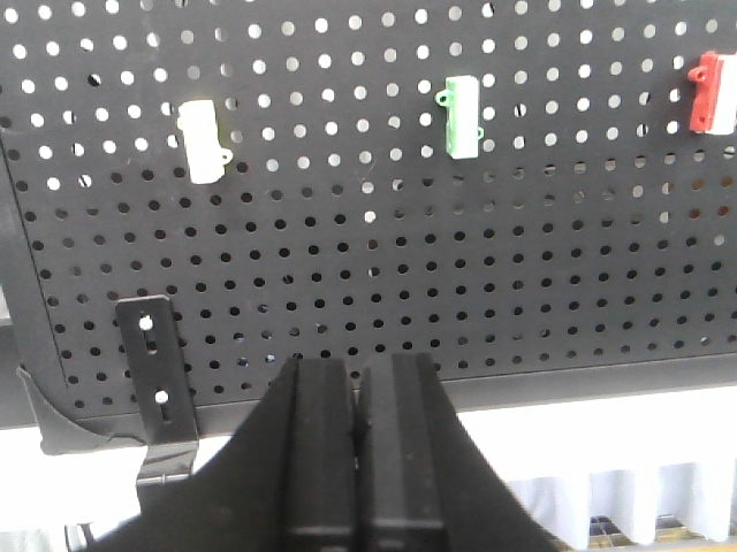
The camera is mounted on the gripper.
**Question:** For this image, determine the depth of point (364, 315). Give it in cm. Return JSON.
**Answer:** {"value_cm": 32.2}

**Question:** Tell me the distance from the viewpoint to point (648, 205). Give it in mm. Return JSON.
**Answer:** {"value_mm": 312}

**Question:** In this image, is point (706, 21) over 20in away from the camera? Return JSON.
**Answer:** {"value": false}

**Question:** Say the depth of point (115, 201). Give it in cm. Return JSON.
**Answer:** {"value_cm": 29.9}

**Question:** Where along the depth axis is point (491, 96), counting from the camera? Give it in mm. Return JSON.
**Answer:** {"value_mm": 289}

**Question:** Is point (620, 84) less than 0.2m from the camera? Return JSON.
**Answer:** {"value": false}

